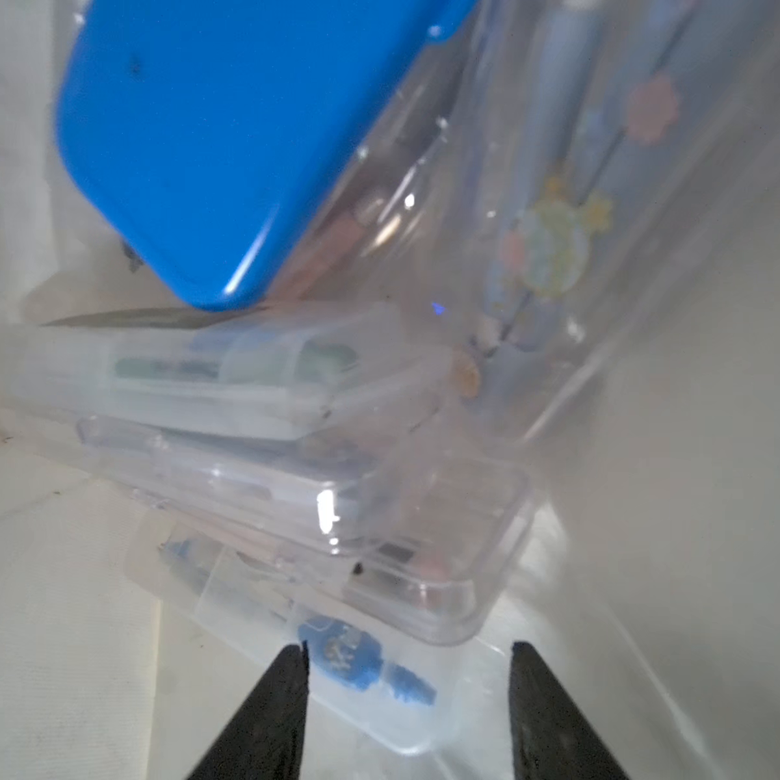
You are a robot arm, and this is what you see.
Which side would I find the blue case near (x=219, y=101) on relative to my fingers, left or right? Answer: Left
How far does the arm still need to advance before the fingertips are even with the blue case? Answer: About 24 millimeters
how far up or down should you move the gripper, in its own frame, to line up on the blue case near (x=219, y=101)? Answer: 98 millimeters up
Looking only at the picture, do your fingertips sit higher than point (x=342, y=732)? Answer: Yes
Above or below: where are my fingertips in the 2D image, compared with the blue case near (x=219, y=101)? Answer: Below
